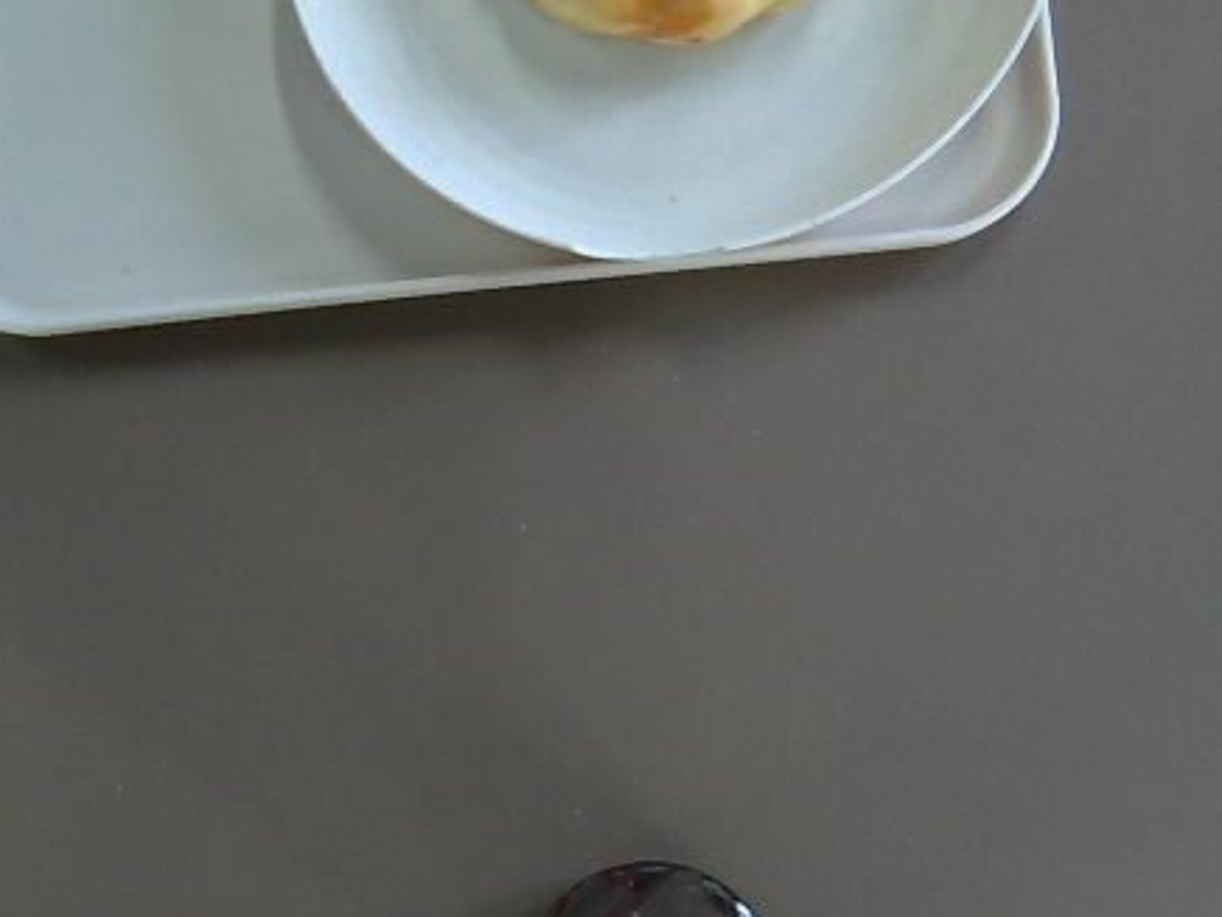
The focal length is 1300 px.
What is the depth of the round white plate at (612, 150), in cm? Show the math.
True size ≈ 16.2 cm
Edges: (343, 95), (985, 95)
Apparent size = 985 − 343 = 642 px
Distance from the camera = focal length × true size ÷ apparent size = 1300 × 16.2 ÷ 642 = 32.8 cm
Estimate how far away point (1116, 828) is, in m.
0.328
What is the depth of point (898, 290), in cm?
34.2
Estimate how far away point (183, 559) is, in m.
0.353
